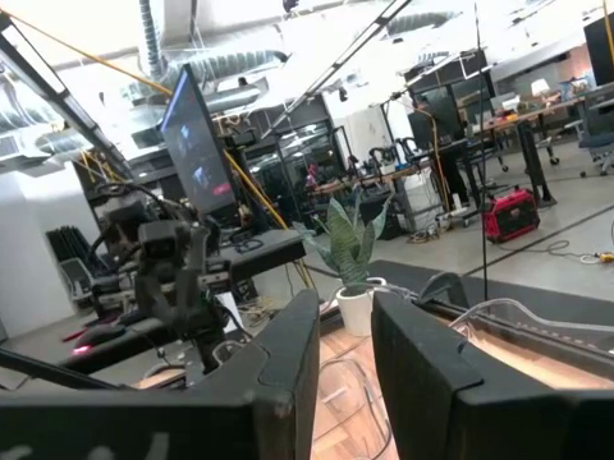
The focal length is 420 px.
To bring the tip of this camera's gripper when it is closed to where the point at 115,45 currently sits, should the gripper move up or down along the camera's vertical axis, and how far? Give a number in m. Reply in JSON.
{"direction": "up", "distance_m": 1.818}

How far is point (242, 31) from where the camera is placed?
4.389m

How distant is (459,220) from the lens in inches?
188.06

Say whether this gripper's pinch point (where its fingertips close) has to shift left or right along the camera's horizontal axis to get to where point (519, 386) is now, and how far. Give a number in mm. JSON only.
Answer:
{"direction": "right", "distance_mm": 19}

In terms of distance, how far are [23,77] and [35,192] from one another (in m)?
2.852

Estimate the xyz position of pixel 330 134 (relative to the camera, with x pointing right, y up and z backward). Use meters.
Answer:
(0.308, 1.230, -5.358)

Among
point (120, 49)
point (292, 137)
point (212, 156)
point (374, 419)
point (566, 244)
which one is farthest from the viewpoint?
point (292, 137)

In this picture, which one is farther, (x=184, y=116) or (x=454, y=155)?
(x=454, y=155)

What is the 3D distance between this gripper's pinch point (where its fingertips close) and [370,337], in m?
0.629

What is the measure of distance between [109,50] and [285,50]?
1802mm

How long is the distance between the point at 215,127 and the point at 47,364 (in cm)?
67.8

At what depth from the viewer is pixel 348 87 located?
530.9 cm

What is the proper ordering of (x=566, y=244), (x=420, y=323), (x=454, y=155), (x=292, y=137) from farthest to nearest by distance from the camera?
(x=292, y=137) > (x=454, y=155) > (x=566, y=244) > (x=420, y=323)

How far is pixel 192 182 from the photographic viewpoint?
1415 millimetres

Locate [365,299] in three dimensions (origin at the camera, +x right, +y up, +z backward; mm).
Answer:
(100, -119, -707)

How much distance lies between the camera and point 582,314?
6.938 ft

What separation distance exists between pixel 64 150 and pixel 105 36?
1.823 metres

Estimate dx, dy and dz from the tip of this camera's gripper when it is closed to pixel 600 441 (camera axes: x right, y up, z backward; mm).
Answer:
(14, 1, 74)

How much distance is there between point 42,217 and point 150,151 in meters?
1.641

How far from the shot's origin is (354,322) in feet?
2.389

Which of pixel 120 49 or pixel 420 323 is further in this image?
pixel 120 49

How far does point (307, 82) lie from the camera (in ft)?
17.040

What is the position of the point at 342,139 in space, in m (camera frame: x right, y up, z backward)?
(0.456, 1.163, -5.352)

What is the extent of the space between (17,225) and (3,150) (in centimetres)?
96.0

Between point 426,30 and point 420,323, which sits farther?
point 426,30

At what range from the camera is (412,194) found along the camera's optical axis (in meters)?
4.771

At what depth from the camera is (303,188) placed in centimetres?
532.9
